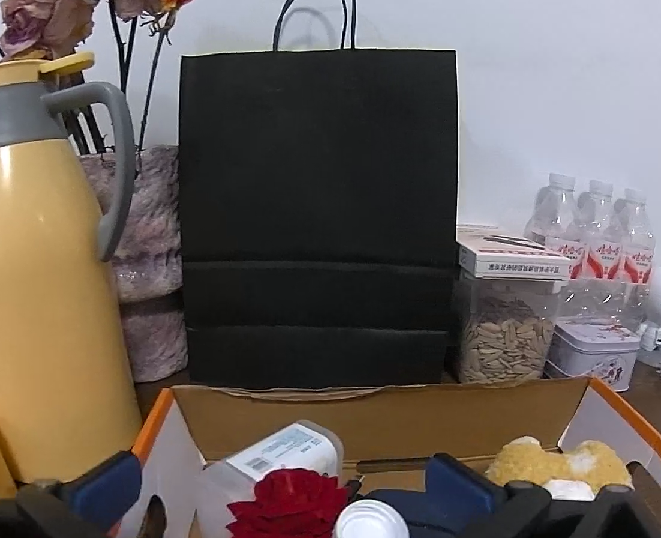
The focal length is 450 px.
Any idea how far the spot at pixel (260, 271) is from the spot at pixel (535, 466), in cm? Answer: Approximately 28 centimeters.
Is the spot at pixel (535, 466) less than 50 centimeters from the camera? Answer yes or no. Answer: Yes.
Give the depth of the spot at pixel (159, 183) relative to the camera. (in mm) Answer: Approximately 397 millimeters.
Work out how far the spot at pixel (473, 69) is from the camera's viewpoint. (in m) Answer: Approximately 0.48 meters.
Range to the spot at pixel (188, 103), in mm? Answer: Approximately 378 millimeters.
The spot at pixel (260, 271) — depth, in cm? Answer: Approximately 41 centimeters.
